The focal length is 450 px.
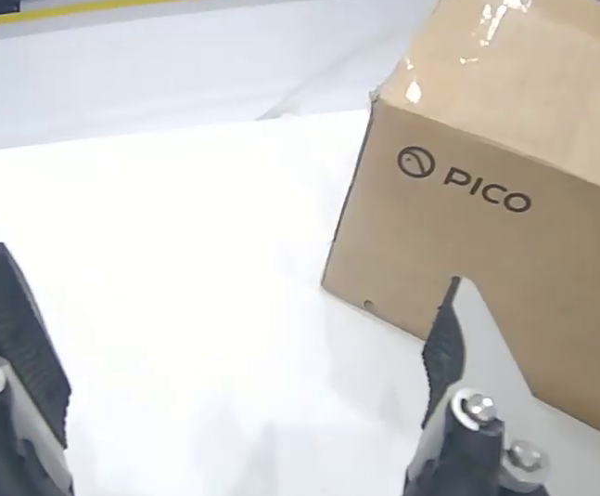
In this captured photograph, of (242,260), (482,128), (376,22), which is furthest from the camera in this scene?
(376,22)

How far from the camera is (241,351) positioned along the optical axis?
30.4 centimetres

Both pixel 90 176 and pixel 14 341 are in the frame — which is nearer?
pixel 14 341

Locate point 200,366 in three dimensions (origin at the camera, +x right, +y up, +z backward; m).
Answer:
(-0.066, -0.081, -0.293)

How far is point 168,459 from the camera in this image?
254 mm

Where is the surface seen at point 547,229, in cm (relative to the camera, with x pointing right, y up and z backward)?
(11.4, 0.8, -22.6)

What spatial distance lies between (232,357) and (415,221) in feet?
0.482

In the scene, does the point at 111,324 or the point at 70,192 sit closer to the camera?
the point at 111,324

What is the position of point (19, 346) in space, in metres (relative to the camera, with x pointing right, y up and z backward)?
(-0.064, -0.023, -0.092)

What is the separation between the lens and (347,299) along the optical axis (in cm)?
33.9

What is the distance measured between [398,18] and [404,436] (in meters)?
2.037

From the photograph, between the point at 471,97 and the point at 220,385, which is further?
the point at 220,385

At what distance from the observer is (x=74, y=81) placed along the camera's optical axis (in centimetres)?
149.1

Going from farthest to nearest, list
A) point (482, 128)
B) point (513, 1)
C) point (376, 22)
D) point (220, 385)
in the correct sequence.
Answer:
1. point (376, 22)
2. point (220, 385)
3. point (513, 1)
4. point (482, 128)

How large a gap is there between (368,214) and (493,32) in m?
0.110

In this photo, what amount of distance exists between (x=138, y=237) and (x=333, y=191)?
0.176 metres

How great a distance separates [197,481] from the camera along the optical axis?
24.9cm

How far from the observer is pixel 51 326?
293mm

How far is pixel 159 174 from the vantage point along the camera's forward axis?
0.397m

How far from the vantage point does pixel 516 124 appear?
21.1cm

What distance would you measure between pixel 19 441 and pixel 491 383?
0.091 metres

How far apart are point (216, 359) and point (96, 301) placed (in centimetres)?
10.2

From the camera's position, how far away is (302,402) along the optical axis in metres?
0.288
